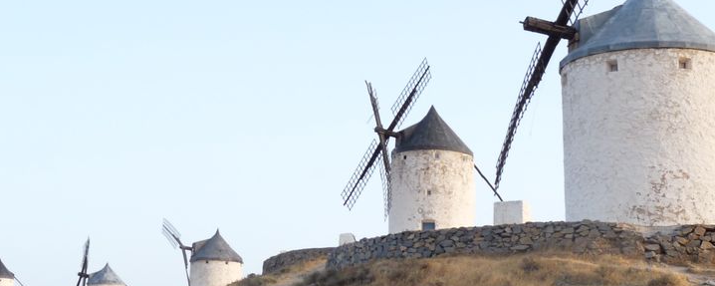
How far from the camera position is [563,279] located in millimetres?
17511

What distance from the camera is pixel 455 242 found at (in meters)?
20.6

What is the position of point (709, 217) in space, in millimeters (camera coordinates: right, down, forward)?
(6691, 1419, 19972)

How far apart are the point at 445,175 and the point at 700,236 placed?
40.5 ft

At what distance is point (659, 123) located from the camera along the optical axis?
20.1 meters

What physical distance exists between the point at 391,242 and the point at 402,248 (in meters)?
0.42

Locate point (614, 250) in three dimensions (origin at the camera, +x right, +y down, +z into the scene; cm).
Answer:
(458, 192, 1866)

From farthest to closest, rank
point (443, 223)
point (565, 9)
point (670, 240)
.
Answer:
point (443, 223)
point (565, 9)
point (670, 240)

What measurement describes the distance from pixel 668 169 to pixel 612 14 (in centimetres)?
412

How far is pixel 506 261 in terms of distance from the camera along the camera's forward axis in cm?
1900

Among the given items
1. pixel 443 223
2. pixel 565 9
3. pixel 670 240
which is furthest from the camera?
pixel 443 223

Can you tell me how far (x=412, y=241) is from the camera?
70.1ft

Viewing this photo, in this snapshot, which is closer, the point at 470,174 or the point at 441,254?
the point at 441,254

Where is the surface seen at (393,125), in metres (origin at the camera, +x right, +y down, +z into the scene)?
(1.16, -0.57, 33.18)

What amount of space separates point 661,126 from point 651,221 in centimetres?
185

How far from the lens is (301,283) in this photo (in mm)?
22741

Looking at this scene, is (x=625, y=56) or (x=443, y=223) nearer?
(x=625, y=56)

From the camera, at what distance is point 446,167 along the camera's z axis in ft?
99.5

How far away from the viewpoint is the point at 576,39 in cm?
2241

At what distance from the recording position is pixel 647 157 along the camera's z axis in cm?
2006

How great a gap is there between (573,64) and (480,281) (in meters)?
5.62

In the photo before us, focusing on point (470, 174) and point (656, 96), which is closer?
point (656, 96)

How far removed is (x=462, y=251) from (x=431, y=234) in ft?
3.16
